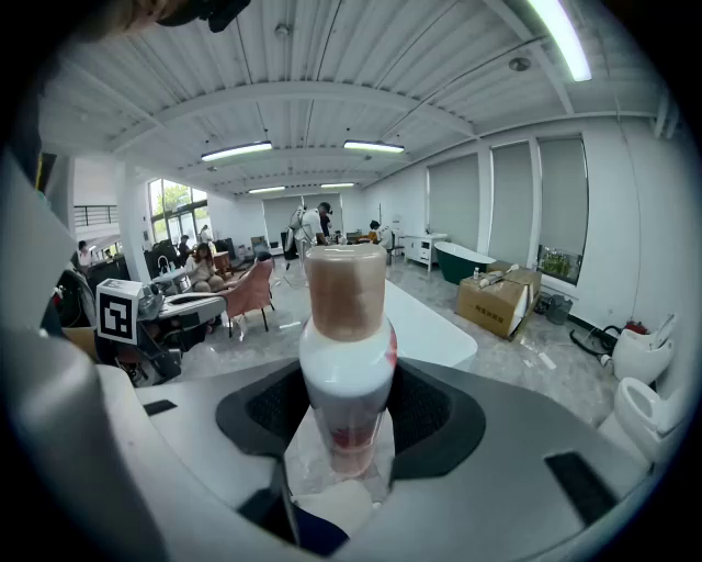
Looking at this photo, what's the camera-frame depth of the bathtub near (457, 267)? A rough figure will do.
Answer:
Close to 271 centimeters.
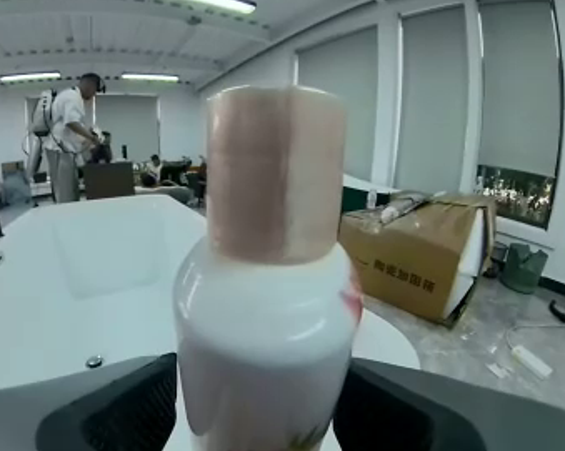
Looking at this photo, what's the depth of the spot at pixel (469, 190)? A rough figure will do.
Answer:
Close to 221 centimeters.
